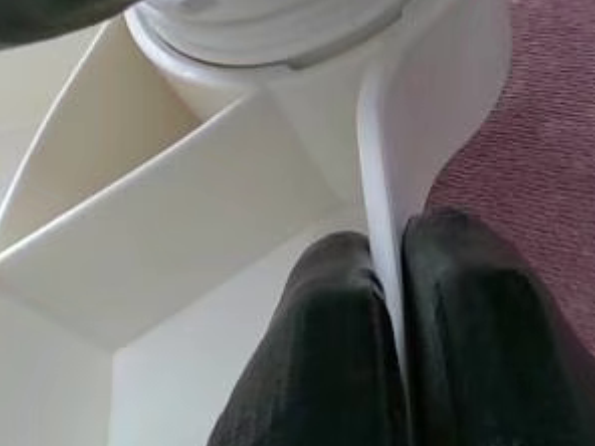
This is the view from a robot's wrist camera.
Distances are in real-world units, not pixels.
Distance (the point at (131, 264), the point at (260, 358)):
7.8 cm
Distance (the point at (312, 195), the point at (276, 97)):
3.1 cm
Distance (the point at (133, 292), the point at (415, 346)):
8.7 cm
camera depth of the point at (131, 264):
14.6 cm
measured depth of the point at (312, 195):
14.4 cm
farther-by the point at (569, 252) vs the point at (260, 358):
6.6 cm
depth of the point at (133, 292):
15.1 cm
